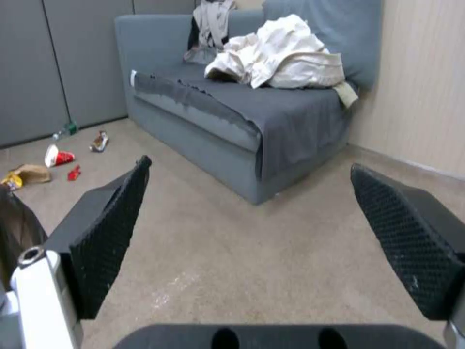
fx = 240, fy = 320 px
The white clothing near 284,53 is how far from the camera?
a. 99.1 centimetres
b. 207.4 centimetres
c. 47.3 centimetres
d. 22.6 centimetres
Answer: a
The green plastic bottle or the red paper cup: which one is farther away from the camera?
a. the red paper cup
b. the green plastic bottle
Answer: b
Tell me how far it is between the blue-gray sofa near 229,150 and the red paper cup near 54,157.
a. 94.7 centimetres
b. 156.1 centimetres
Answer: a
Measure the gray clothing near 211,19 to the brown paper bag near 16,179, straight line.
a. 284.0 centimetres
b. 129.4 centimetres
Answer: b
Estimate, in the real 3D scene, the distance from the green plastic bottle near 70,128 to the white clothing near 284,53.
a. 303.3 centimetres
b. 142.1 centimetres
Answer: b
